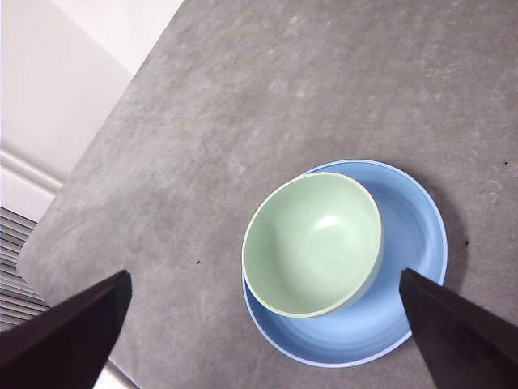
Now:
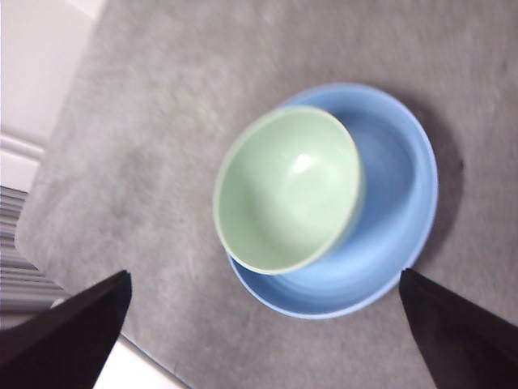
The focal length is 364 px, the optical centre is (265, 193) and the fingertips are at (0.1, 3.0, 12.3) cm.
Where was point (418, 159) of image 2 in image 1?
[430, 232]
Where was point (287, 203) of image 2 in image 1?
[307, 256]
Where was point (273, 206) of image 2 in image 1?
[294, 257]
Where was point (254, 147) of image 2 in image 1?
[284, 200]
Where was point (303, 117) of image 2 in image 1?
[332, 181]
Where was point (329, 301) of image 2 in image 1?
[338, 354]
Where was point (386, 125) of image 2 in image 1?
[403, 199]
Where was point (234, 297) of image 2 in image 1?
[243, 342]
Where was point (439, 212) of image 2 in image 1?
[446, 282]
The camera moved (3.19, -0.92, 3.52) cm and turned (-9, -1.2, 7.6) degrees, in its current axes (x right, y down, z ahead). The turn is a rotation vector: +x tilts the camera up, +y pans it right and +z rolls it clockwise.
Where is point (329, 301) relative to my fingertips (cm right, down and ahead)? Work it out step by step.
Same point in image 1: (338, 354)
Lens distortion: small
Without the rotation = (338, 354) rotated by (9, 1.2, -7.6) degrees = (358, 280)
Shift in x = 358 - 329 = 29 px
Pixels from centre = 358 - 265 = 93 px
Depth = (focal length * move right - pixels from centre * move ahead) / shift = (364 * 3.19 - 93 * 3.52) / 29 = (1161.16 - 327.36) / 29 = 833.8 / 29 = 28.8 cm
Right of the camera = (x - centre x) * depth / focal length = (329 - 265) * 28.8 / 364 = 5.1 cm
Down from the camera = (y - centre y) * depth / focal length = (301 - 193) * 28.8 / 364 = 8.5 cm
From the fingertips = (right, down, depth) - fingertips = (5.1, 8.5, 28.8) - (0.1, 3.0, 12.3) = (5.0, 5.5, 16.5) cm
Between the fingers? no
